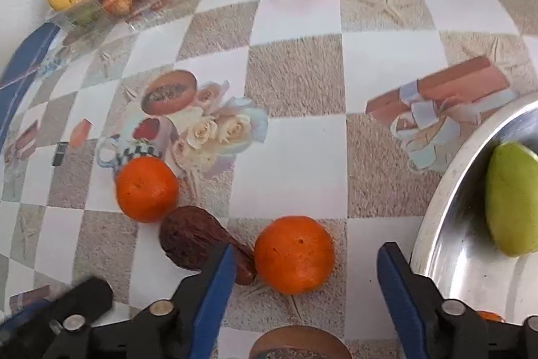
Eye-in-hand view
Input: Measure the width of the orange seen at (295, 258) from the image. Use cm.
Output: Maybe 3.5 cm.
